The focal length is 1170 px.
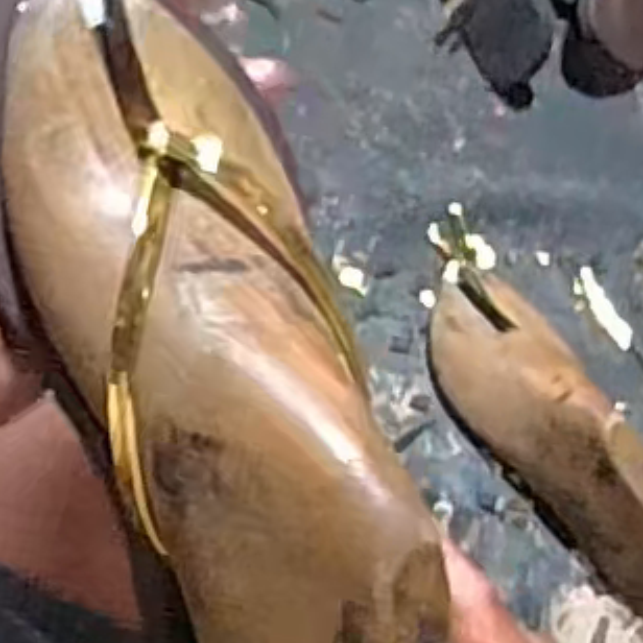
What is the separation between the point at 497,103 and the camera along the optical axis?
790 millimetres

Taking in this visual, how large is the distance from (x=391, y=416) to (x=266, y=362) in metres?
0.45

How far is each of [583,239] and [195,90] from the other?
0.49 metres

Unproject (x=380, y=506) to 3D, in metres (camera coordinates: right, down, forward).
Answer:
(0.013, 0.040, 0.252)

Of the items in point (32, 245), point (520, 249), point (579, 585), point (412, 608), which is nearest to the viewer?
point (412, 608)

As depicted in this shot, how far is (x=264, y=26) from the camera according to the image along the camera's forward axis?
0.82 m

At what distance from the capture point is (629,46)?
0.79 m

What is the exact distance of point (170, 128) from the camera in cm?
30.1

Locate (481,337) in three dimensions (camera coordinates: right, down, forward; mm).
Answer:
(96, 9, 699)

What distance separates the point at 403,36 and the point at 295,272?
550 mm

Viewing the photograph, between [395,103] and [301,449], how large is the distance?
56.0 cm

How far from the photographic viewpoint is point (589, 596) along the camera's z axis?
2.205 ft

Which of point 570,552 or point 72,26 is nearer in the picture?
point 72,26

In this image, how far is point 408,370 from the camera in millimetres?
729

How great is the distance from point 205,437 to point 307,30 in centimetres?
59.1

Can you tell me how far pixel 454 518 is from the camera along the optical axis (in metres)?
0.69

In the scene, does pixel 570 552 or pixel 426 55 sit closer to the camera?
pixel 570 552

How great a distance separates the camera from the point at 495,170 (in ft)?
2.53

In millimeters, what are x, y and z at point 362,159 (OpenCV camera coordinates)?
(27, -105, 770)

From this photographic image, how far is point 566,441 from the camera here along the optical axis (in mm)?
643

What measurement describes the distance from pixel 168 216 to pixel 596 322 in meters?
0.50

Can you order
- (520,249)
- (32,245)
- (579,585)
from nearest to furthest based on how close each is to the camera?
1. (32,245)
2. (579,585)
3. (520,249)

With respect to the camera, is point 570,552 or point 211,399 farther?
point 570,552
